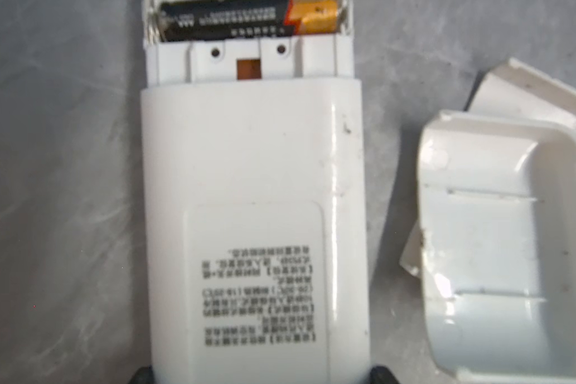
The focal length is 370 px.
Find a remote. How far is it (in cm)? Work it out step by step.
Location: (253, 194)
Endpoints: (145, 222), (365, 213)
Apparent span = sqrt((365 - 145)^2 + (222 - 213)^2) = 220 px
True span: about 5.2 cm
Distance = focal length * true span / apparent span = 370 * 5.2 / 220 = 8.7 cm
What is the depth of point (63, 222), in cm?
10.6
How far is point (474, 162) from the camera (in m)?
0.099
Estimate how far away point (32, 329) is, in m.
0.106
